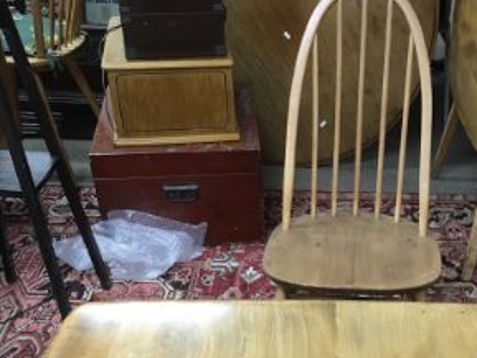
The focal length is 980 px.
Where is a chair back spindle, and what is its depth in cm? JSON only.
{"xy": [360, 98], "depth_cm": 228.2}
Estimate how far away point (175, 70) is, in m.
2.577
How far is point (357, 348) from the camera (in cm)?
188.7
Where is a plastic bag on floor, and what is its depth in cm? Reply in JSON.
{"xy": [136, 244], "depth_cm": 275.7}
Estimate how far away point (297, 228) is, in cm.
231.1
